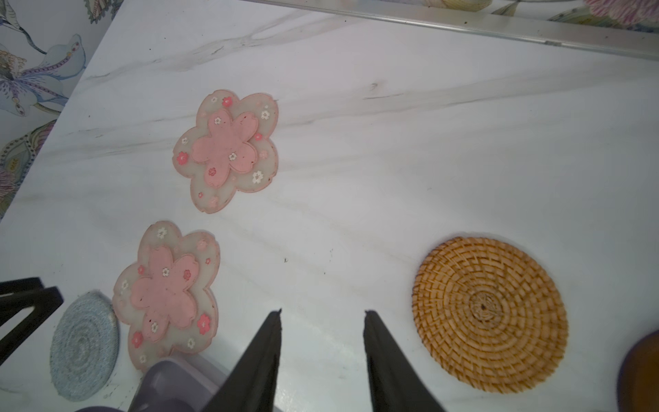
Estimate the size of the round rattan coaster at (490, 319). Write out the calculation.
True size ≈ 10.6 cm
Opposite edges: (450, 373), (528, 256)
Size in the image = sqrt((528 - 450)^2 + (373 - 256)^2) = 141 px
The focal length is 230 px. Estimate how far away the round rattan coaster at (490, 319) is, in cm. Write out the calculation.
Distance = focal length * true size / size in the image = 230 * 10.6 / 141 = 17.3 cm
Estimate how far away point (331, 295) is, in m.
0.220
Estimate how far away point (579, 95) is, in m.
0.201
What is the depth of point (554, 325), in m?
0.170
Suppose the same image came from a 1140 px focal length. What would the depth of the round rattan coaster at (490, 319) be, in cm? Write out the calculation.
Distance = focal length * true size / size in the image = 1140 * 10.6 / 141 = 85.7 cm
